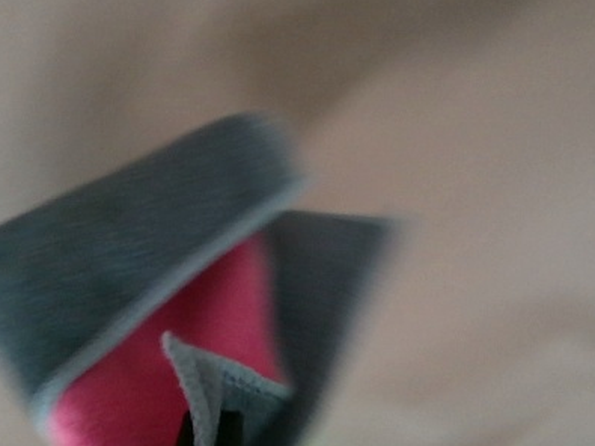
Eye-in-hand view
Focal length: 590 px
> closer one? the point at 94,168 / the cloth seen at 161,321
the cloth seen at 161,321
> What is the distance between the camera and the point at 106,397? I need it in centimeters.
roughly 15.1 centimeters
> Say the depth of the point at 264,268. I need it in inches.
roughly 8.1 inches
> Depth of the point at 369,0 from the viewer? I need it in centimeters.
roughly 32.6 centimeters
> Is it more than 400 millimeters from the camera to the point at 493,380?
yep
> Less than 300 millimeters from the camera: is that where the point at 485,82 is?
nope
